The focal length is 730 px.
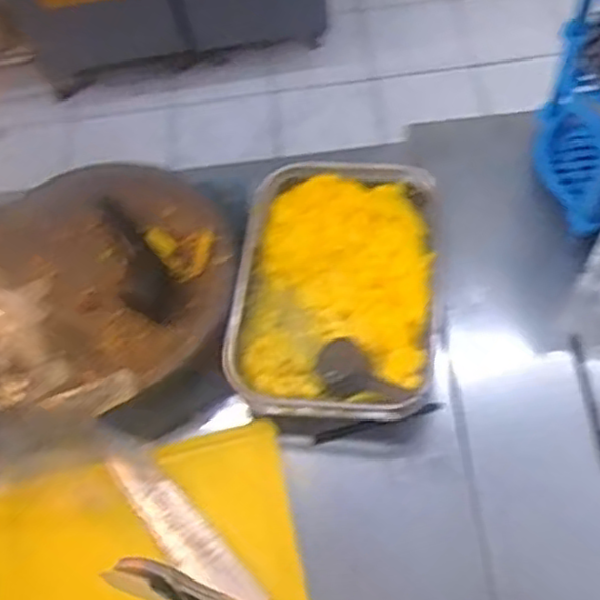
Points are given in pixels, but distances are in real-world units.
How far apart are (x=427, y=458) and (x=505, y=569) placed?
12.0 cm

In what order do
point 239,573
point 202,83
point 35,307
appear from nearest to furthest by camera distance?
point 239,573 → point 35,307 → point 202,83

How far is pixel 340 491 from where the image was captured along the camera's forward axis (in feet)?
2.33

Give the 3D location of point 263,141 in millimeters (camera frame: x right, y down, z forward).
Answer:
(-101, -436, 1970)

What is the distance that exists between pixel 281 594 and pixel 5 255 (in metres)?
0.46

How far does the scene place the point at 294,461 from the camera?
2.352 ft

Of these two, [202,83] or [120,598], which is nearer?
[120,598]

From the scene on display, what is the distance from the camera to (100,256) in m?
0.82

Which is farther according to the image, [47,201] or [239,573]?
[47,201]

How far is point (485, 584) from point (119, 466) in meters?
0.36

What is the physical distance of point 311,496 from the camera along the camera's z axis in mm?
700

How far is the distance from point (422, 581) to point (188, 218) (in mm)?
436

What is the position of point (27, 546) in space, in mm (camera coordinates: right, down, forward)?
(-251, 226, 715)

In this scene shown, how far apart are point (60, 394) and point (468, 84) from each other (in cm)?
157.9

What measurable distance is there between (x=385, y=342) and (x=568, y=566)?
26.5cm

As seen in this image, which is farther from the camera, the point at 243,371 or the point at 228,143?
the point at 228,143

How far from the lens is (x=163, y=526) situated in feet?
2.33

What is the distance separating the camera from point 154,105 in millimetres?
1925

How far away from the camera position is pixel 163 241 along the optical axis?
2.637 feet

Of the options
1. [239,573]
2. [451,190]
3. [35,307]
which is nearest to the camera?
[239,573]

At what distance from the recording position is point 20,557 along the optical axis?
2.339 feet

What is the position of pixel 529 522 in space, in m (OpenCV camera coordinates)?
(0.218, 0.210, 0.701)

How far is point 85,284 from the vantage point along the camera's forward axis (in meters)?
0.81
